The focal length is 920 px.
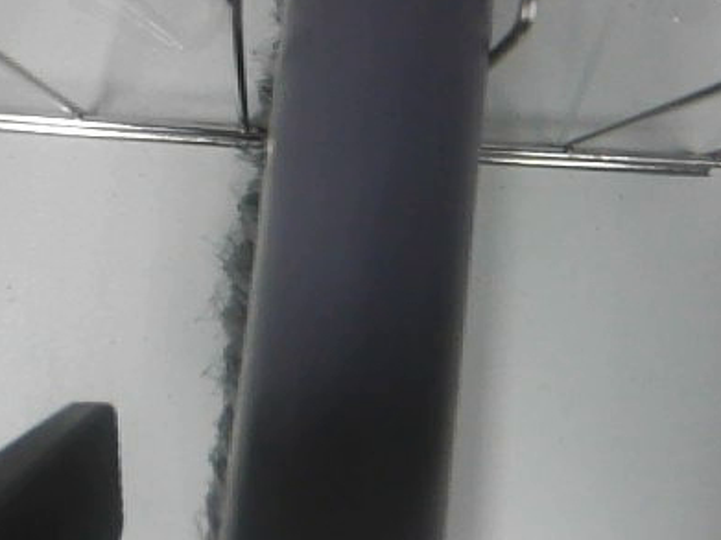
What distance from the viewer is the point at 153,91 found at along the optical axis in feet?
0.700

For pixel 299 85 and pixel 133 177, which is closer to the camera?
pixel 299 85

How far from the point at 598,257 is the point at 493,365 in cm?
3.7

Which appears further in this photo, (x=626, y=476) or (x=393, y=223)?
(x=626, y=476)

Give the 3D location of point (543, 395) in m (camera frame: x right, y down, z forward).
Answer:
(0.045, 0.031, 0.225)

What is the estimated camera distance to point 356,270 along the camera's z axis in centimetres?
11.1

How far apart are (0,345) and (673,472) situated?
16.2 cm

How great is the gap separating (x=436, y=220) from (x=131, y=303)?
0.122 meters

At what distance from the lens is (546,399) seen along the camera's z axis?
0.225m

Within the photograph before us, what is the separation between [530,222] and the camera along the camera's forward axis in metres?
0.221

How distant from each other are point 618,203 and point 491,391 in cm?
5.6

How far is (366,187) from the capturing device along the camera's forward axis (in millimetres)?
111

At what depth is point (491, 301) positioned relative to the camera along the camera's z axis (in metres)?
0.222

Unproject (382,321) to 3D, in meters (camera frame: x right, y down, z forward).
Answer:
(0.003, 0.006, 0.110)

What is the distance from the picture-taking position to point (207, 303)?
0.218m

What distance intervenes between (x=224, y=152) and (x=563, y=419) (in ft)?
0.341

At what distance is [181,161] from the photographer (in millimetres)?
215

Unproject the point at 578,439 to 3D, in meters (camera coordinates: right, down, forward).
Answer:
(0.054, 0.042, 0.226)

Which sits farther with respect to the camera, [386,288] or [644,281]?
[644,281]

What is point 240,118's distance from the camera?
21.5 centimetres

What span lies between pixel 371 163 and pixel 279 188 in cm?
1.4
